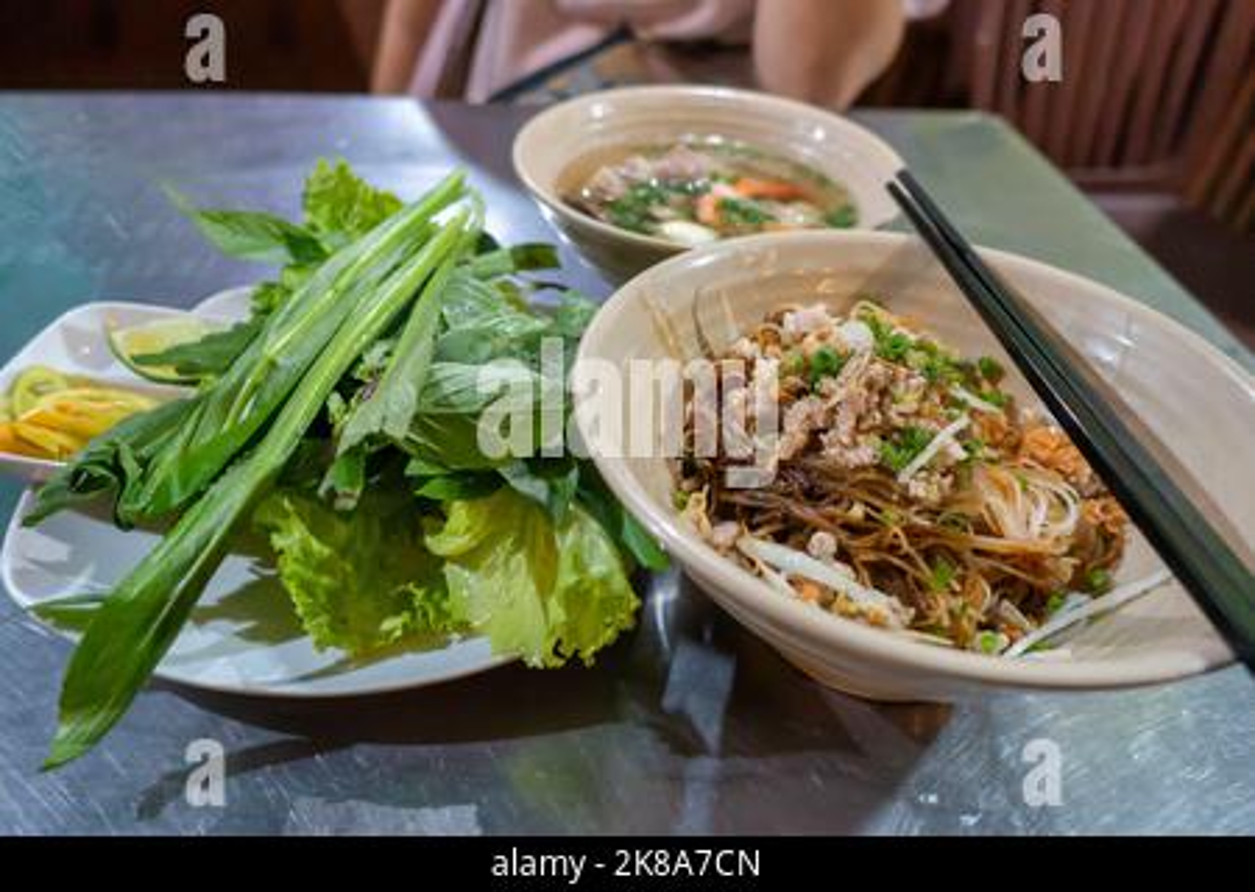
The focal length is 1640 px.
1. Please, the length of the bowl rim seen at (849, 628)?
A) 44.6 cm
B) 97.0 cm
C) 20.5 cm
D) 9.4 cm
C
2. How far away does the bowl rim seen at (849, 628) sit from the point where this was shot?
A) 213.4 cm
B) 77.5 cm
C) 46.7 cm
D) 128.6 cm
C
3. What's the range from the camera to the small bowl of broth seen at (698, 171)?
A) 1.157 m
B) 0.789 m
B
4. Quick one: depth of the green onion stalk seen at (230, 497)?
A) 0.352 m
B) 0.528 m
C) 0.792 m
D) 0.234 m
B
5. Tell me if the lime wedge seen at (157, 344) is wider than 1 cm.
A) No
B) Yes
B
